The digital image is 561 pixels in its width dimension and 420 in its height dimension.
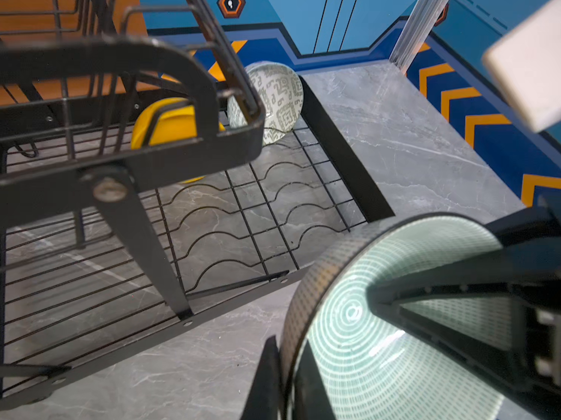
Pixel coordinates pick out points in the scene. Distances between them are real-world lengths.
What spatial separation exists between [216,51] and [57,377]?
24.6 centimetres

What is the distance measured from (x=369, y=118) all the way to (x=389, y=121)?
46mm

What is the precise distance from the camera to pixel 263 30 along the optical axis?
1.525ft

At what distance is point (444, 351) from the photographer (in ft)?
0.38

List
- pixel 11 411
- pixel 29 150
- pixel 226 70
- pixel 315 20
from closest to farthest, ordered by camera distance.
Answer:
1. pixel 226 70
2. pixel 11 411
3. pixel 29 150
4. pixel 315 20

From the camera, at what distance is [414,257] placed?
0.405 ft

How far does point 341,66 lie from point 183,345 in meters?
0.60

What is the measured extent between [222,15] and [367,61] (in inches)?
15.59

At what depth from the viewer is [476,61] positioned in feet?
1.72

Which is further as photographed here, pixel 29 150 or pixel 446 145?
pixel 446 145

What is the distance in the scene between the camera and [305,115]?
42.8 centimetres

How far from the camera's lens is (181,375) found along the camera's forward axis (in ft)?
0.85

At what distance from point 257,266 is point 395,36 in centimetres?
64.0

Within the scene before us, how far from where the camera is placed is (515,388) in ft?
0.32

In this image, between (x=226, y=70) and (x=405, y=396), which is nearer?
(x=226, y=70)

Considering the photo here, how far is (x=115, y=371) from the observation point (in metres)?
0.25

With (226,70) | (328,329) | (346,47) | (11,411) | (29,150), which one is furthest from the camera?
(346,47)

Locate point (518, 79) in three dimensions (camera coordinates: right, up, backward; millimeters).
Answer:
(75, 38, -76)

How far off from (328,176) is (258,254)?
16.2 centimetres

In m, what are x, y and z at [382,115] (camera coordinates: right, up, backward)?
(0.212, 0.183, -0.513)

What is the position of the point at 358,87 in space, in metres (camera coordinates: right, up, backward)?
(0.172, 0.252, -0.546)

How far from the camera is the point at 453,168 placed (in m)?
0.47

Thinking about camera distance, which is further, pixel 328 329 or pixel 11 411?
pixel 11 411
